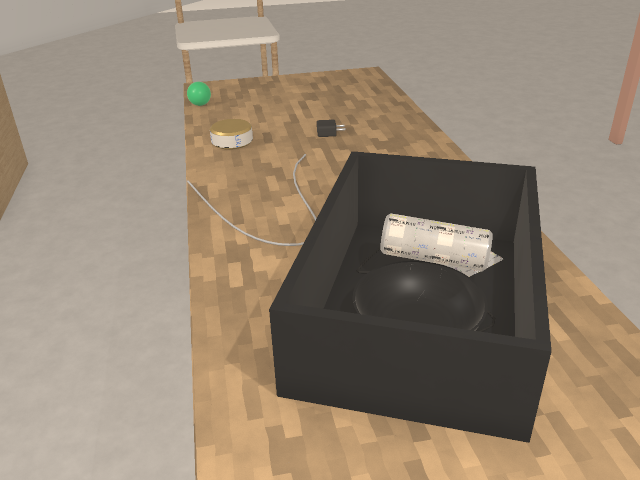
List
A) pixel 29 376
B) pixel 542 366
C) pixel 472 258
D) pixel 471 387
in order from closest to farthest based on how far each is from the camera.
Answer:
pixel 542 366
pixel 471 387
pixel 472 258
pixel 29 376

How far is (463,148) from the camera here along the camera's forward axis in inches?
104.85

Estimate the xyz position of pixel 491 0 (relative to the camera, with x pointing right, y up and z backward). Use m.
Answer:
(1.511, 2.110, -5.312)

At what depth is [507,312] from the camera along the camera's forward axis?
2.471 ft

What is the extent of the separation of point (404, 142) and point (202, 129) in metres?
0.434

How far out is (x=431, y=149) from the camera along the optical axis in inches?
46.55

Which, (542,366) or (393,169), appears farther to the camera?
(393,169)

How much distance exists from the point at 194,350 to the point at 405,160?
396 mm

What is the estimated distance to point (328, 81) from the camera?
1.558m

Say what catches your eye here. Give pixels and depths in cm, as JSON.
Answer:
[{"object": "plug", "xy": [328, 128], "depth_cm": 123.5}]

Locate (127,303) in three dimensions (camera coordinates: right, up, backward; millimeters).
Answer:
(-570, -188, -1786)

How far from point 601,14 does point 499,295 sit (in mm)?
4812

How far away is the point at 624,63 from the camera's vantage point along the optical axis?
3.656 metres

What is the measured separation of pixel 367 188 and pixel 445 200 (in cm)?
11.6

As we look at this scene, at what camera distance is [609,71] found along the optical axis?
353.2 centimetres

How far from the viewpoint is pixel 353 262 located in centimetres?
85.5

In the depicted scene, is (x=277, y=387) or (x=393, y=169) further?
(x=393, y=169)

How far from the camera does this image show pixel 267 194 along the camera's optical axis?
1041 mm
